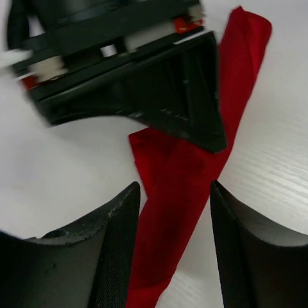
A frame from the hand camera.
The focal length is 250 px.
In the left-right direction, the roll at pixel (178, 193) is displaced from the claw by 0.4 cm right.
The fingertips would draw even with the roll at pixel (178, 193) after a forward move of 1.7 cm.
